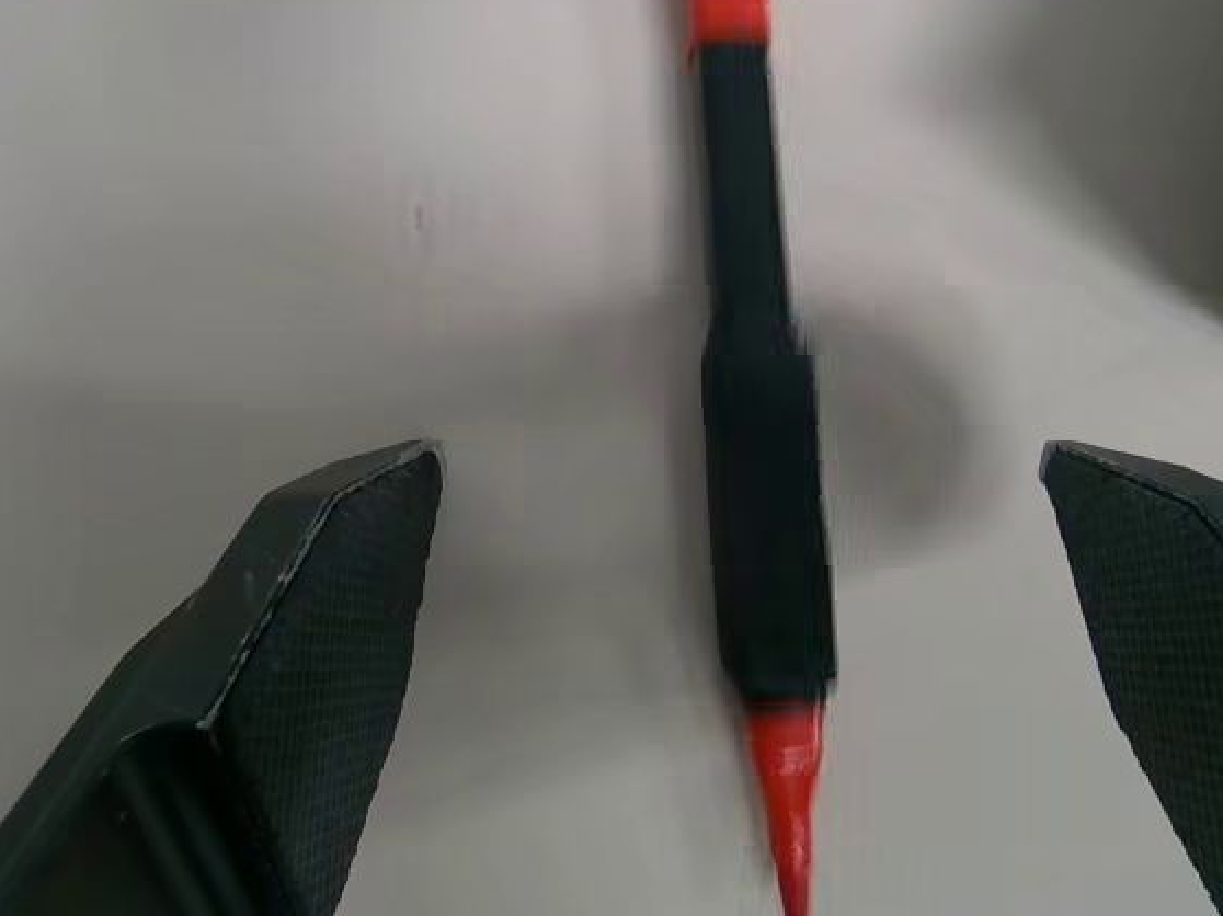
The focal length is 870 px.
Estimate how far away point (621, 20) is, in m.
0.110
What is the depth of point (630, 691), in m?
0.105
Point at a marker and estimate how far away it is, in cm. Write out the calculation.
Location: (757, 454)
Edges: (703, 393), (814, 385)
Span in the image = √((814 - 703)² + (393 - 385)²) = 111 px
True span ≈ 1.4 cm
Depth = focal length · true span / span in the image = 870 · 1.4 / 111 = 11.0 cm
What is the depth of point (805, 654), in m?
0.104
